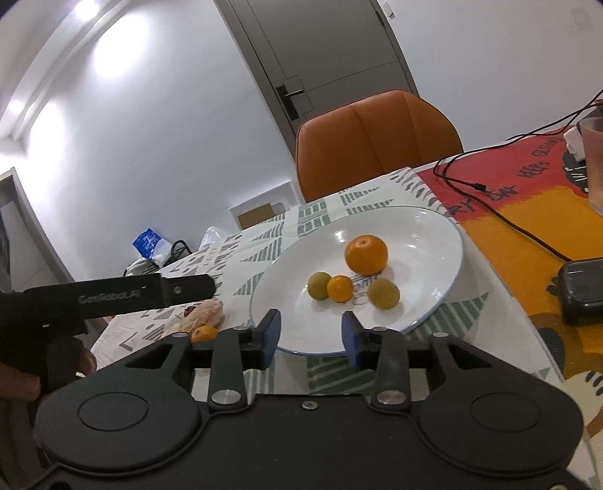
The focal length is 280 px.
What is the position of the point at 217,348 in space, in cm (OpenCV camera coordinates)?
(-2.8, 3.0, 7.9)

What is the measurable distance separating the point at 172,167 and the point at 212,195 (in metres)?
0.360

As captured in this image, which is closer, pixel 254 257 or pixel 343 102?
pixel 254 257

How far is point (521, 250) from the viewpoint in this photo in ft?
0.721

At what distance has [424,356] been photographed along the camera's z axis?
0.083m

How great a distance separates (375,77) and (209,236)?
4.784 ft

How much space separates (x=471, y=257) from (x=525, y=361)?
0.116m

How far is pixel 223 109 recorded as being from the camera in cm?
155.3

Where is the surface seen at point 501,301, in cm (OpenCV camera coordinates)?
(14.2, 3.9, 17.2)

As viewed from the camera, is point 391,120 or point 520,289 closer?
point 520,289

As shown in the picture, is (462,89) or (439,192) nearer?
(439,192)

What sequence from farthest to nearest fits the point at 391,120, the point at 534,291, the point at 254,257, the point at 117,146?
the point at 117,146 → the point at 391,120 → the point at 254,257 → the point at 534,291

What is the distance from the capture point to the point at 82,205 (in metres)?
1.831

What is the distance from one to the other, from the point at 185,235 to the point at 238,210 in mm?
500

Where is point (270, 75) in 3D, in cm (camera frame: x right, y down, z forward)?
(-24.0, -105.0, 145.5)

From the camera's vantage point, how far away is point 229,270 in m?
0.432

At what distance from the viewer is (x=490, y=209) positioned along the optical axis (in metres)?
0.293

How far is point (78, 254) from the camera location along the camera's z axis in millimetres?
2066

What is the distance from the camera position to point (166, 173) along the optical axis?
1.743m

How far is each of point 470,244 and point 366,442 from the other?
0.243 meters

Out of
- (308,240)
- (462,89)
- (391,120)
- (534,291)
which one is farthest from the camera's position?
(462,89)

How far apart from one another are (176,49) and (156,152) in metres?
0.739

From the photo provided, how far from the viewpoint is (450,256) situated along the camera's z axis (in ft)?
0.698
